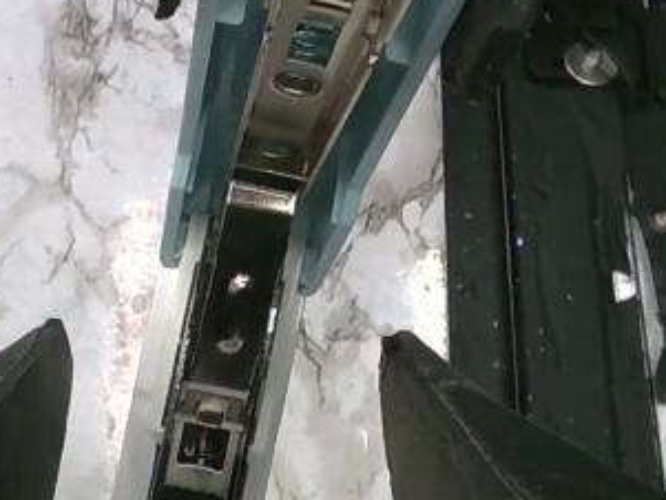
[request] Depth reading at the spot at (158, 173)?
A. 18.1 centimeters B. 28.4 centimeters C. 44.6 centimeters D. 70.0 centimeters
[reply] C. 44.6 centimeters
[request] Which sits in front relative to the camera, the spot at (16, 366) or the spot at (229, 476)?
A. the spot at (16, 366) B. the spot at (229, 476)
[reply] A. the spot at (16, 366)
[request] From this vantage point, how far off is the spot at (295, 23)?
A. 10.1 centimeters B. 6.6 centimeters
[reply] A. 10.1 centimeters
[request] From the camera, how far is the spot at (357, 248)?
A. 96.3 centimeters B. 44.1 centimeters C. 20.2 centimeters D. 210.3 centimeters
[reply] B. 44.1 centimeters
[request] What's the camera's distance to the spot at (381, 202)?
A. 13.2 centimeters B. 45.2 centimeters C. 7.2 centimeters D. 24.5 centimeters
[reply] B. 45.2 centimeters
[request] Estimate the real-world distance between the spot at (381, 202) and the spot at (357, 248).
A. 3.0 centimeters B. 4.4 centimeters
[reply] A. 3.0 centimeters
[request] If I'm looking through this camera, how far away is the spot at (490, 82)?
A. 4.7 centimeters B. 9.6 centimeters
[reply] B. 9.6 centimeters
